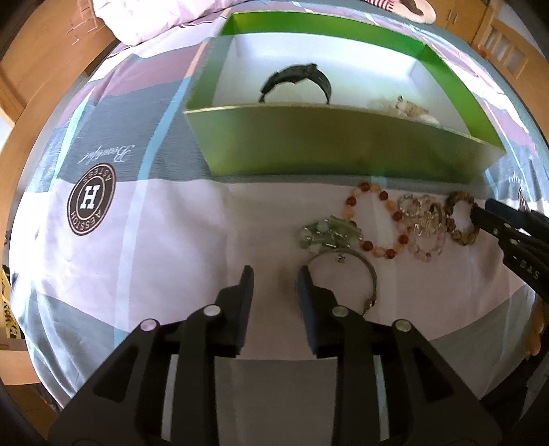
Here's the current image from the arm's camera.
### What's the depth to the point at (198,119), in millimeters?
104 mm

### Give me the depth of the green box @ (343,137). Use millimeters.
121 mm

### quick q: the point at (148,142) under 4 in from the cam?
no

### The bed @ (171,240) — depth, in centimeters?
14.9 cm

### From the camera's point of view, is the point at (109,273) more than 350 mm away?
no

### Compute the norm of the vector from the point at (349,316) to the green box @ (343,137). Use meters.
0.103 m

